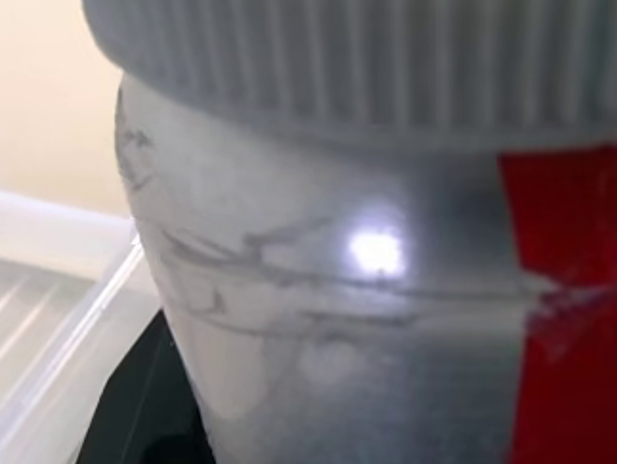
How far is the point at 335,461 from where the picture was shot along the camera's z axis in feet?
0.215

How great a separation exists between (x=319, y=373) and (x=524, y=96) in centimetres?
2.8

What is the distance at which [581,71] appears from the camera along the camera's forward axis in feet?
0.150

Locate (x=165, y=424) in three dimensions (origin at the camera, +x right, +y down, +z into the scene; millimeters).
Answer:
(-15, 20, 81)

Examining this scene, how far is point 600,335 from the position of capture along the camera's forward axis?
0.054 meters

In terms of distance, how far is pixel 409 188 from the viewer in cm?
5.2

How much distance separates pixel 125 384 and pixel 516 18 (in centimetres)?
6.1

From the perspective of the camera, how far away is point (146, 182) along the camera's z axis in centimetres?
6.4

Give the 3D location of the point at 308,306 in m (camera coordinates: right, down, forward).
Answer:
(0.000, 0.006, 0.059)

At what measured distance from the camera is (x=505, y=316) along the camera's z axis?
54 mm

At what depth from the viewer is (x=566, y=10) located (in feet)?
0.142

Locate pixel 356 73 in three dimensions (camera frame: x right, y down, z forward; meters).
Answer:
(0.003, -0.010, 0.048)

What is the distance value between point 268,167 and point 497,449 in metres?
0.029

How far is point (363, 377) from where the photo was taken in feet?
0.195

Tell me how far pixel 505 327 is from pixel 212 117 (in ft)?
0.086

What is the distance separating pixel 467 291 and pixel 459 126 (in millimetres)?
12

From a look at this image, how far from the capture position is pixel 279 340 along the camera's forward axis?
6.2 cm
